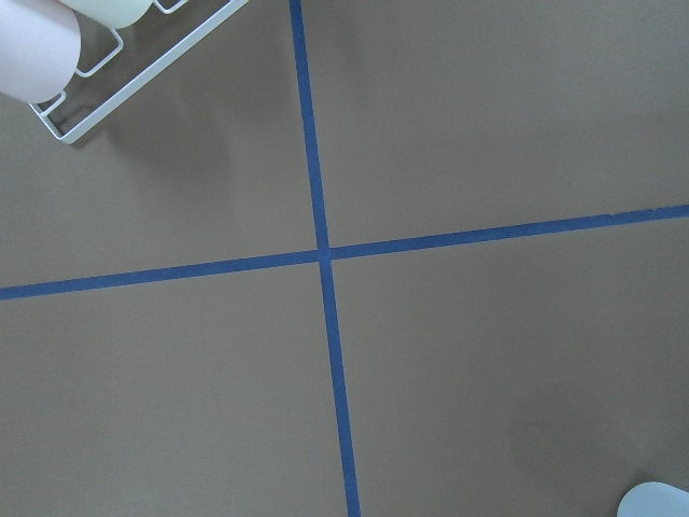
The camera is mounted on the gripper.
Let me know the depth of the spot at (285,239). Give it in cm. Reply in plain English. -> Looks like 41.2cm.
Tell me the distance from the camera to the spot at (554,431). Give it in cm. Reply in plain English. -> Roughly 39.5cm from the viewpoint.
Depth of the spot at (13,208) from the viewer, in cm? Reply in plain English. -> About 42.3cm.
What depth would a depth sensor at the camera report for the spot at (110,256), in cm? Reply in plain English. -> It's roughly 41.8cm from the lens.
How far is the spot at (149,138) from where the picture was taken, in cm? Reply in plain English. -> Around 42.1cm.
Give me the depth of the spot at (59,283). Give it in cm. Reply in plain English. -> That's 41.9cm.
